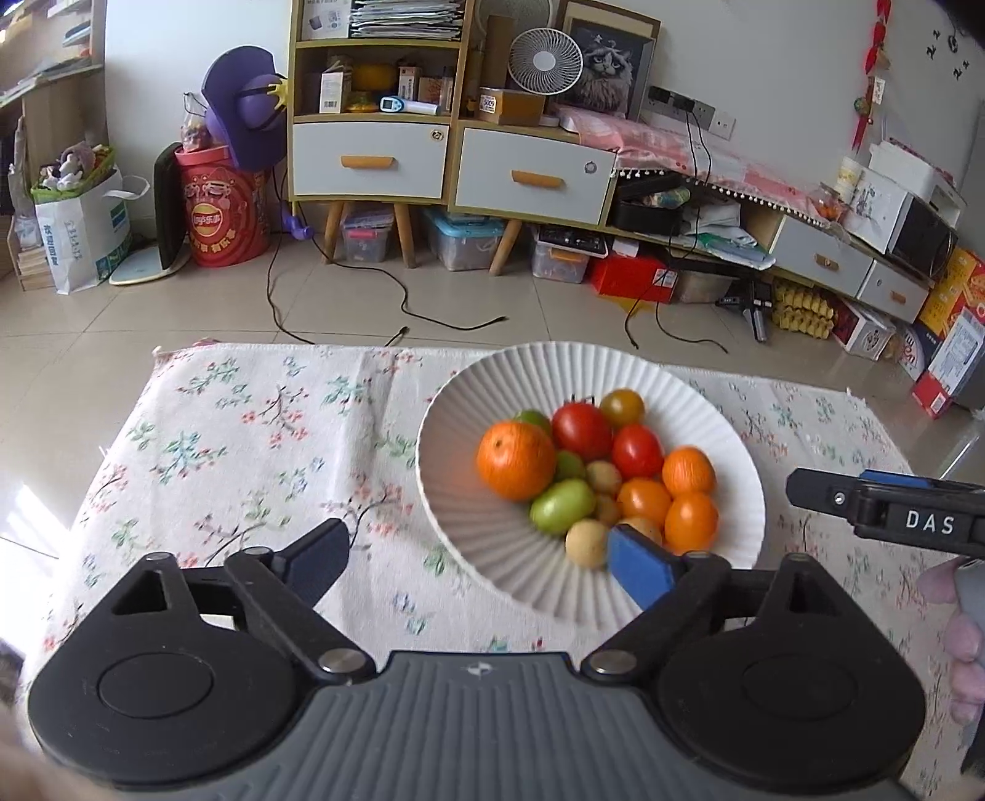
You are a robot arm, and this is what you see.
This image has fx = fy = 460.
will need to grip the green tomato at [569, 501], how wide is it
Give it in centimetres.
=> approximately 2.3 centimeters
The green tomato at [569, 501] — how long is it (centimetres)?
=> approximately 3.5 centimeters
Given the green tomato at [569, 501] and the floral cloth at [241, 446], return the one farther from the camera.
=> the floral cloth
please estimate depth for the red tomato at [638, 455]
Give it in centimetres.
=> approximately 26.0 centimeters
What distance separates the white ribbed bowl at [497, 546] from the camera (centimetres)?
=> approximately 22.0 centimeters
